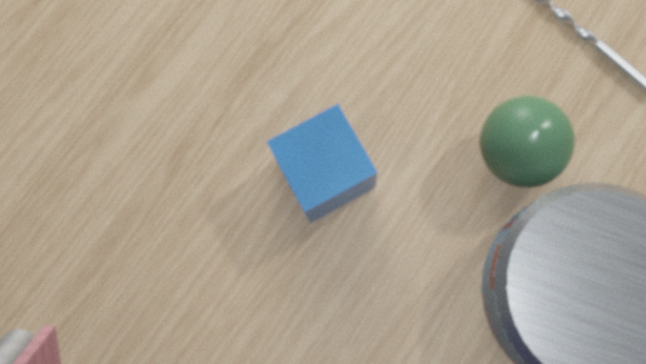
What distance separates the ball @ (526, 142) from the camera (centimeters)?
Approximately 25.4 centimeters.
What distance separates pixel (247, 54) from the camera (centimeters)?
Approximately 30.9 centimeters.
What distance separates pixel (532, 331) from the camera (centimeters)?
Approximately 24.3 centimeters.
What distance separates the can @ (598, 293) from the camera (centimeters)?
Approximately 24.5 centimeters.
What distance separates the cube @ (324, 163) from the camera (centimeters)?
Approximately 26.2 centimeters.
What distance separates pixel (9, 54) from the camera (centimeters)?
Approximately 31.4 centimeters.
